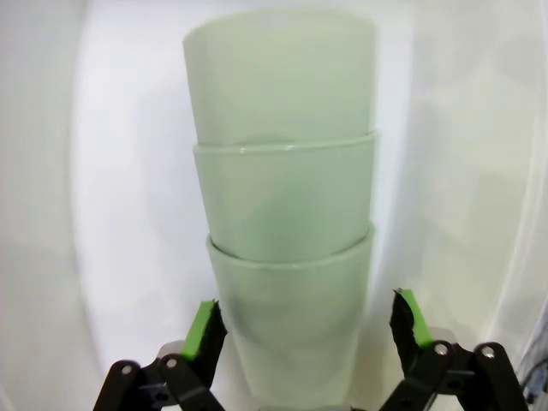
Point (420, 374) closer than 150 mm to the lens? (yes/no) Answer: Yes
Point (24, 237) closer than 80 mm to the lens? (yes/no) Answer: No
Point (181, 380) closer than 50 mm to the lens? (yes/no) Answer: No
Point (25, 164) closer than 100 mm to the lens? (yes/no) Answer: No
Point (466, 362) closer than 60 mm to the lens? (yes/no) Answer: No
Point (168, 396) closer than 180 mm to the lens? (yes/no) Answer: Yes
